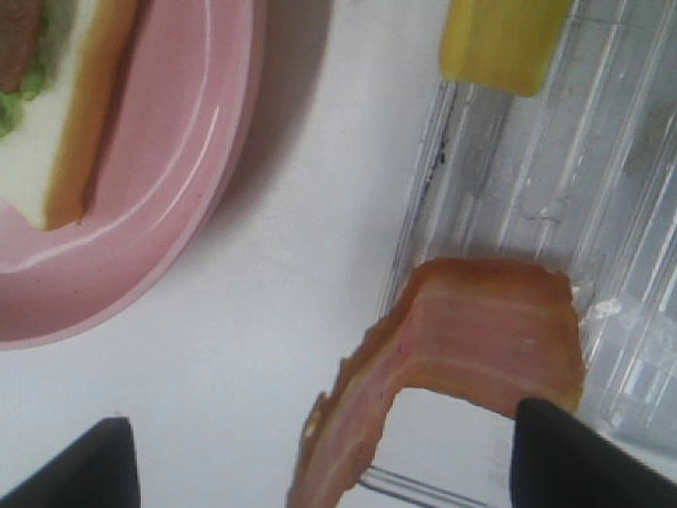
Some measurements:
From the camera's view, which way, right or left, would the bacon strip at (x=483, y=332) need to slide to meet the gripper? Left.
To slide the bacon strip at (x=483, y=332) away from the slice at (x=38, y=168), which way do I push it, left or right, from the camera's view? Right.
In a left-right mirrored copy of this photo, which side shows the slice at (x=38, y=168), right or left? Right.
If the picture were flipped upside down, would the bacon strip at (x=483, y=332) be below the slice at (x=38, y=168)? No.
